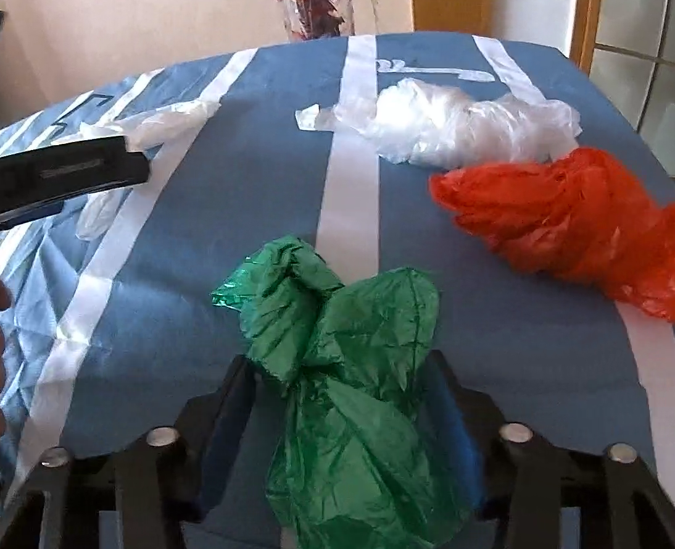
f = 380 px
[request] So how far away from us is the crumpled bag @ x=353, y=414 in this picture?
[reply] 9.6 centimeters
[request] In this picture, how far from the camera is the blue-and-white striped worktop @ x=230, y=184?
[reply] 20.5 centimeters
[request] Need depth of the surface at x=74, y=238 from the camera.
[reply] 19.9 centimeters
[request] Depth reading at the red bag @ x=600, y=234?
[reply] 11.1 centimeters
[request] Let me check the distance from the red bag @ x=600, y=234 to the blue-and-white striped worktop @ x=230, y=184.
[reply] 18.4 centimeters
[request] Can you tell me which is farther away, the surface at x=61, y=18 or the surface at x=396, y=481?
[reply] The surface at x=61, y=18
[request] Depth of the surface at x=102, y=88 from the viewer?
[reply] 40.2 centimeters
